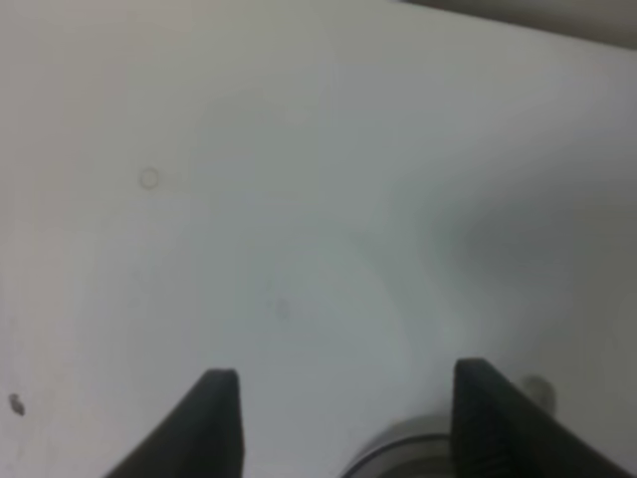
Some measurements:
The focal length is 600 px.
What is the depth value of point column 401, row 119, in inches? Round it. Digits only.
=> 9
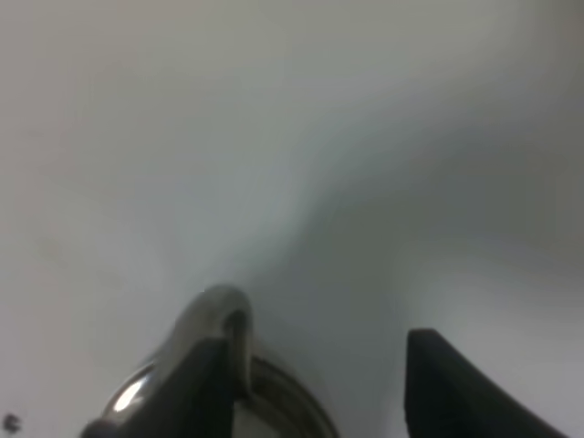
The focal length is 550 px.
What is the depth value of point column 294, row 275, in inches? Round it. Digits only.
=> 8
